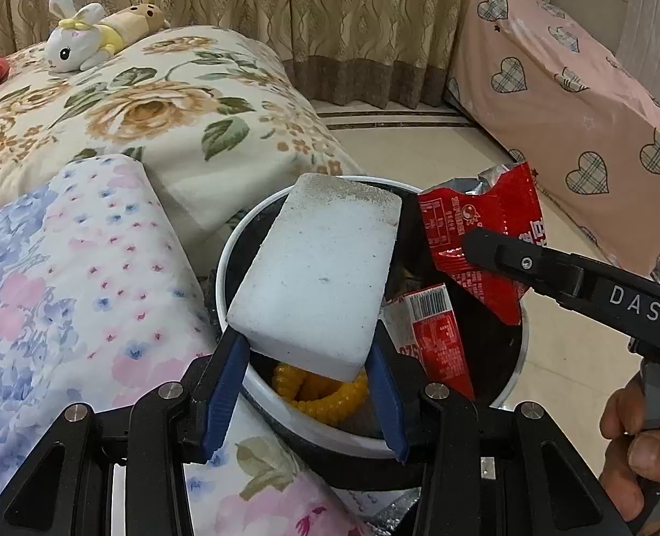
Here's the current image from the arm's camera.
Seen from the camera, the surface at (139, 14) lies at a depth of 0.53 metres.
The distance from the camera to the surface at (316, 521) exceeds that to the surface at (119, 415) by 0.07 metres.
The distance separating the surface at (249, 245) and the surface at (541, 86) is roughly 1.48 metres.
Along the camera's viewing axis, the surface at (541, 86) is 1.05 metres out.
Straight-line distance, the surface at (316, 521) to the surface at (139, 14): 0.96 metres.
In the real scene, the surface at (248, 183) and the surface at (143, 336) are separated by 0.24 metres, point to point.
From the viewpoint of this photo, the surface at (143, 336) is 0.18 metres away.
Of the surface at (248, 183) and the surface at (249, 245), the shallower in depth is the surface at (249, 245).
